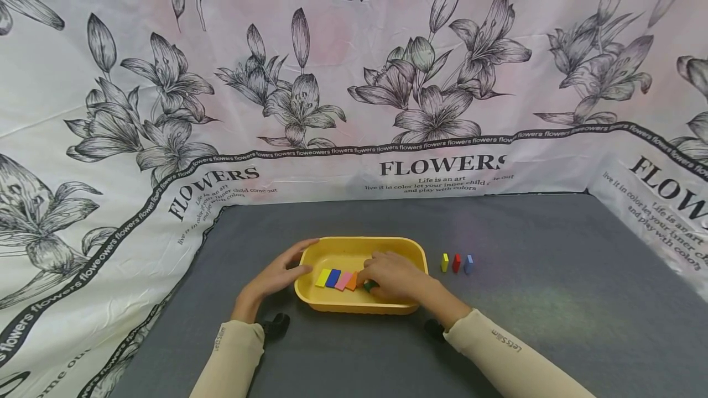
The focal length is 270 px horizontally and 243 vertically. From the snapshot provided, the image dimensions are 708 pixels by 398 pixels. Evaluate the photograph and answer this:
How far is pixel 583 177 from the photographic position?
0.673 metres

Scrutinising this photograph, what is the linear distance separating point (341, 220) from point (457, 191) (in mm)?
317

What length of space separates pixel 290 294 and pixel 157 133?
45.0cm

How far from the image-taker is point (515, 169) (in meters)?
0.656

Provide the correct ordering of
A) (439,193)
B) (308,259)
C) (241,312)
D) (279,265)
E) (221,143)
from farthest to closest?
(439,193)
(221,143)
(308,259)
(279,265)
(241,312)

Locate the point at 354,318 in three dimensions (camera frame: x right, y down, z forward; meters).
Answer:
(0.012, 0.243, 0.498)

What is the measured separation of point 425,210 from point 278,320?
0.454 m

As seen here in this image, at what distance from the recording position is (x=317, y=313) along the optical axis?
0.511 meters

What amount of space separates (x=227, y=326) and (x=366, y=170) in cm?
45.5

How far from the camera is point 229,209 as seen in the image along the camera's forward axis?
2.608ft

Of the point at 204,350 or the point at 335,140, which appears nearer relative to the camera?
the point at 204,350

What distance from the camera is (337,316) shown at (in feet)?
1.650

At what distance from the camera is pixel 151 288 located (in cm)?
49.5

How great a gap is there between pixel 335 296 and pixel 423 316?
169 mm

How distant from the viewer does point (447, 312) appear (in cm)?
39.0

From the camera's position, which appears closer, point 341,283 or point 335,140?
point 341,283

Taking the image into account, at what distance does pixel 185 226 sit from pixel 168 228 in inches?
2.30

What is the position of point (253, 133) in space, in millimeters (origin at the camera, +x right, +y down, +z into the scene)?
(-224, -174, 636)

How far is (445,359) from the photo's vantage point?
0.439m

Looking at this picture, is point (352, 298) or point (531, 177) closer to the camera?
point (352, 298)

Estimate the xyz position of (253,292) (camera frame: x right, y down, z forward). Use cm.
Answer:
(-16.5, 18.0, 46.7)

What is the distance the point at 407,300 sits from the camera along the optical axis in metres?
0.438

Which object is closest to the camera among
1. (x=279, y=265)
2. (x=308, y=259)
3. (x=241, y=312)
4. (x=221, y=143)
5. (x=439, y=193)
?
(x=241, y=312)
